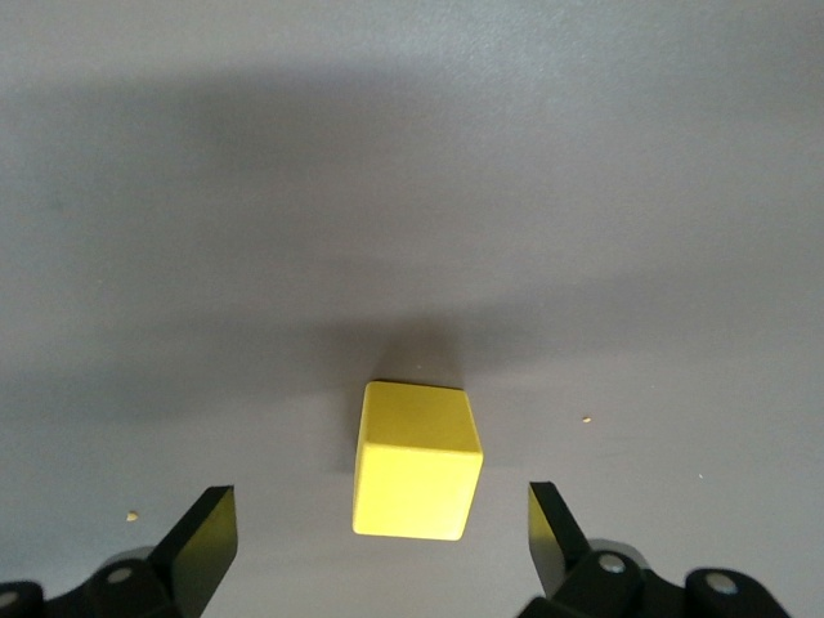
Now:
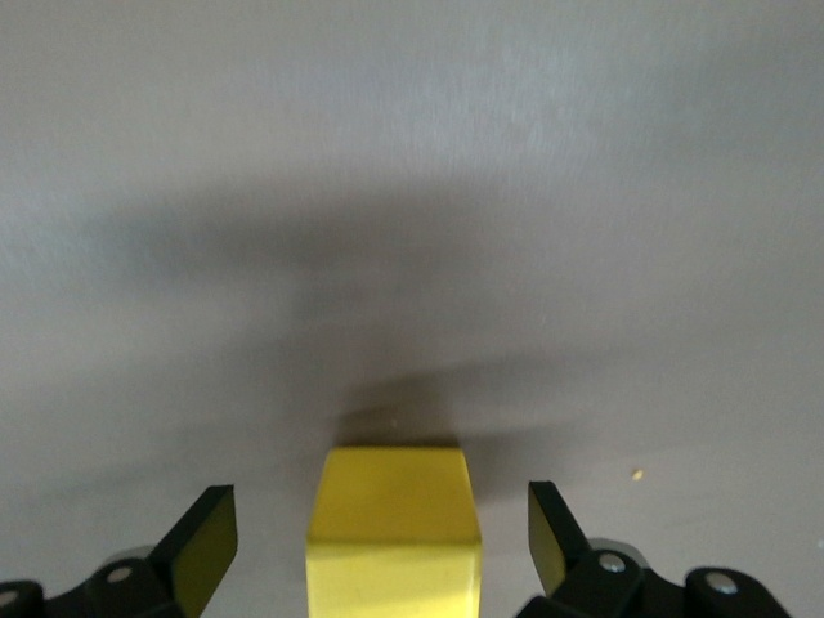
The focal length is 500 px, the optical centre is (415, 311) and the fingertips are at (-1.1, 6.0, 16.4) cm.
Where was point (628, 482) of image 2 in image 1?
[579, 424]
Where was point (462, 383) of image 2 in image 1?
[473, 343]
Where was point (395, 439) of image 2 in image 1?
[417, 378]
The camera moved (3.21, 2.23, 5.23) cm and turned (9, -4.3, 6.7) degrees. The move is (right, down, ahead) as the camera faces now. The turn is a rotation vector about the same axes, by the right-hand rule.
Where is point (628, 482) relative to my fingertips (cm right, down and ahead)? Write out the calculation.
In image 1: (579, 424)
Lens distortion: small
With the camera's turn undone = (579, 424) rotated by (-9, 4.3, -6.7) degrees = (649, 491)
Parallax in x = 649 − 628 = 21 px
Pixels from centre = 649 − 415 = 234 px
Depth = (focal length × move right − pixels from centre × move ahead) ÷ parallax = (500 × 3.21 − 234 × 5.23) ÷ 21 = (1605 − 1223.82) ÷ 21 = 381.18 ÷ 21 = 18.2 cm
Right of the camera = (x − centre x) × depth ÷ focal length = (628 − 415) × 18.2 ÷ 500 = 7.8 cm
Down from the camera = (y − centre y) × depth ÷ focal length = (482 − 311) × 18.2 ÷ 500 = 6.2 cm
Offset = (right, down, depth) − fingertips = (7.8, 6.2, 18.2) − (-1.1, 6.0, 16.4) = (8.9, 0.2, 1.8) cm
Between the fingers? no
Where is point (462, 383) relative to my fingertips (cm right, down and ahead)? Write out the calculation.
In image 1: (473, 343)
Lens distortion: small
With the camera's turn undone = (473, 343) rotated by (-9, 4.3, -6.7) degrees = (521, 415)
Parallax in x = 521 − 462 = 59 px
Pixels from centre = 521 − 415 = 106 px
Depth = (focal length × move right − pixels from centre × move ahead) ÷ parallax = (500 × 3.21 − 106 × 5.23) ÷ 59 = (1605 − 554.38) ÷ 59 = 1050.62 ÷ 59 = 17.8 cm
Right of the camera = (x − centre x) × depth ÷ focal length = (462 − 415) × 17.8 ÷ 500 = 1.7 cm
Down from the camera = (y − centre y) × depth ÷ focal length = (383 − 311) × 17.8 ÷ 500 = 2.6 cm
Offset = (right, down, depth) − fingertips = (1.7, 2.6, 17.8) − (-1.1, 6.0, 16.4) = (2.8, -3.4, 1.4) cm
Between the fingers? no
